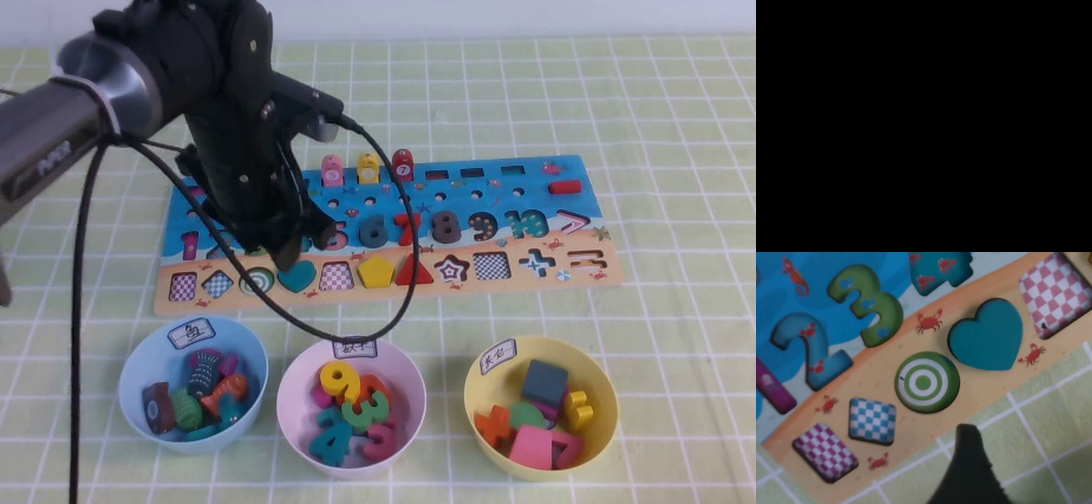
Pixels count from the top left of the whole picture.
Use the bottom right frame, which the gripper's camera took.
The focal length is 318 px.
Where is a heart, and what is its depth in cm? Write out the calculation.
Pixel: (985, 336)
Edges: (978, 368), (992, 298)
Size in the image = √((992 − 978)² + (368 − 298)²) = 71 px
True size ≈ 3.7 cm
Distance = focal length × true size ÷ size in the image = 318 × 3.7 ÷ 71 = 16.6 cm
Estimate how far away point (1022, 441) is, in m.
0.112
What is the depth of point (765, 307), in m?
0.166
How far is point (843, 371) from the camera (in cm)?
17.4
